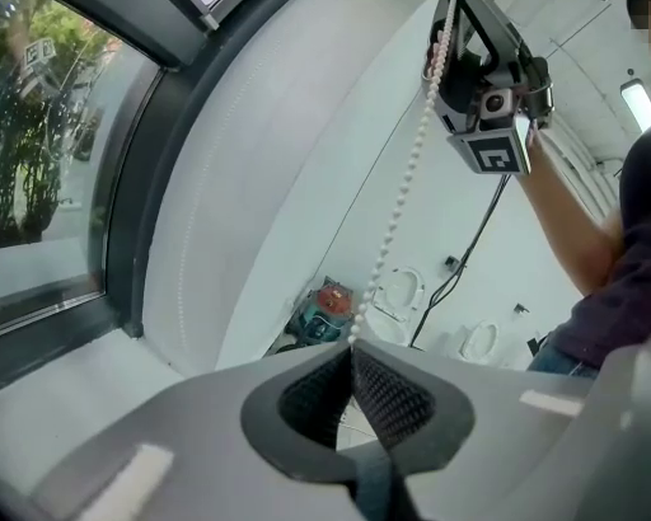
The camera depth at the point at (x=477, y=343) is 161.8 centimeters.
The distance from the camera to the point at (x=471, y=225) is 157.7 centimeters.
Between the point at (x=205, y=226) and the point at (x=183, y=337), the nearer to the camera turns out to be the point at (x=205, y=226).
Measured from the camera, the point at (x=416, y=112) is 139.6 centimeters away.
From the camera's viewpoint, the farther of the point at (x=193, y=267) and the point at (x=249, y=131) is the point at (x=193, y=267).
From the point at (x=477, y=343) to the point at (x=416, y=112) it is 248.5 centimeters.
